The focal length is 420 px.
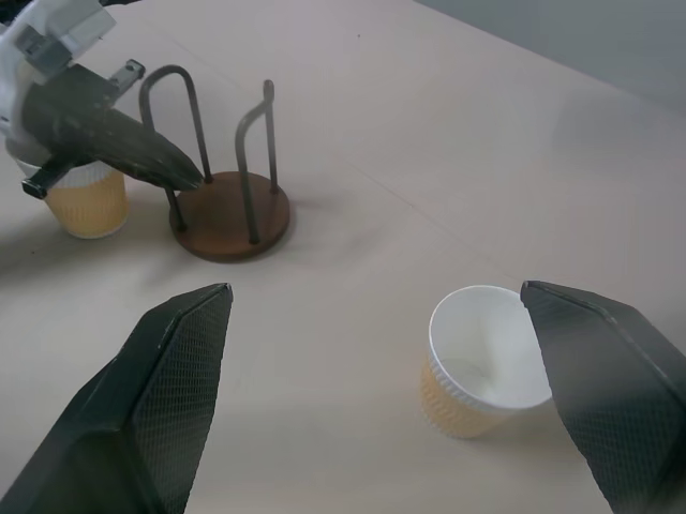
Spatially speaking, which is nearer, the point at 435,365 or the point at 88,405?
the point at 88,405

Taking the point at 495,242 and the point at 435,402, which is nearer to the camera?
the point at 435,402

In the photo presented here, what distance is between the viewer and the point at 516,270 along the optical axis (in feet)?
1.165

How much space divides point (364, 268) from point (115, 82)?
0.222 meters

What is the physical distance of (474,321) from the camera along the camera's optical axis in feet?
0.853

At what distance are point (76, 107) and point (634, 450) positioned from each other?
12.09 inches

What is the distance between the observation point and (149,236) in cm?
36.1

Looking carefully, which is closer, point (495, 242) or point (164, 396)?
point (164, 396)

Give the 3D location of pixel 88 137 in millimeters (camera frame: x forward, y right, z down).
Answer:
(263, -156, -75)

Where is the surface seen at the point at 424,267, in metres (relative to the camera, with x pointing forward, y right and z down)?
(0.353, 0.073, 0.009)

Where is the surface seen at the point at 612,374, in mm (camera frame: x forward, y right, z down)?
(70, 46, 20)

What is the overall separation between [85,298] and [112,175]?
0.322 feet

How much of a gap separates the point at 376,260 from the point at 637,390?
29.1 centimetres

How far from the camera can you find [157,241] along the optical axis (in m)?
0.358

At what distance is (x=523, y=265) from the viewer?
0.359 meters

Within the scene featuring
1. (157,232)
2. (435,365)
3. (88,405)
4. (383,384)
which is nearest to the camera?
(88,405)

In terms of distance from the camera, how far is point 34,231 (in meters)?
0.363

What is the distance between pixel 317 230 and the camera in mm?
372

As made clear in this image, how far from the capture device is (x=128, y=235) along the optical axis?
362 millimetres

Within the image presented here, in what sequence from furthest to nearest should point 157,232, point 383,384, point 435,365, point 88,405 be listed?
1. point 157,232
2. point 383,384
3. point 435,365
4. point 88,405

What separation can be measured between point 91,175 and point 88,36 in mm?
113

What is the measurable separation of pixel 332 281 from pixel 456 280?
10.1 cm

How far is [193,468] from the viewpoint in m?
0.075
